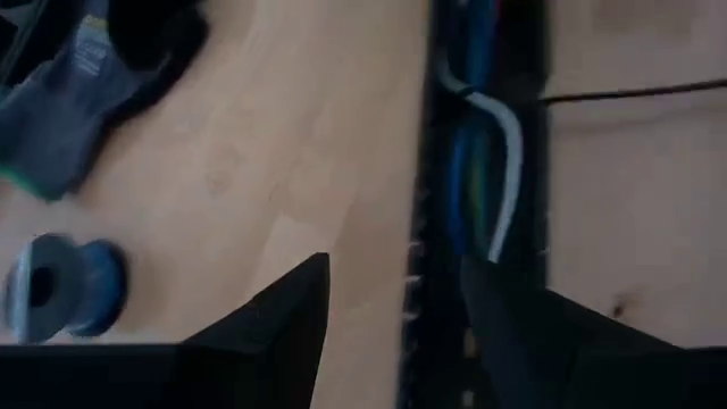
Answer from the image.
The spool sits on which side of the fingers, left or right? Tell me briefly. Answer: Hmm, left.
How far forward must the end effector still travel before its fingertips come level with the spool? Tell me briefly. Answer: Approximately 9.7 centimeters.
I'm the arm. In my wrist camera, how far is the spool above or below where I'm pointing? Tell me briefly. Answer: Offset is 6.6 centimeters down.
